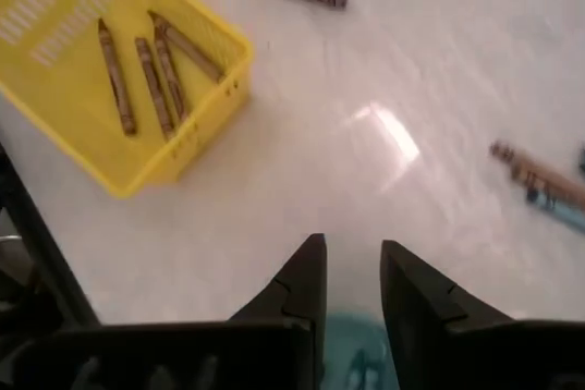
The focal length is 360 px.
If a printed copy of the photo were rotated by 180 degrees once, where would the yellow tray @ (99, 86) be, right or left?
Right.
Suppose the arm on whichever side of the frame is closer handles the yellow tray @ (99, 86). Is that the left-side arm?
Yes.
